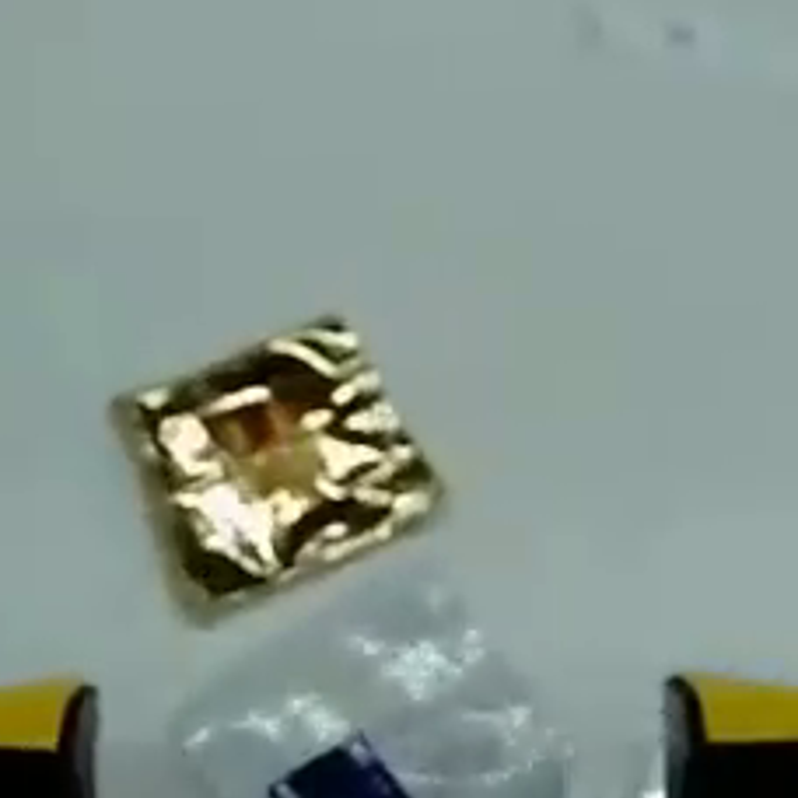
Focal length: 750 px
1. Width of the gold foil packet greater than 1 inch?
Yes
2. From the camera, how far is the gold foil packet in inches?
Approximately 7 inches
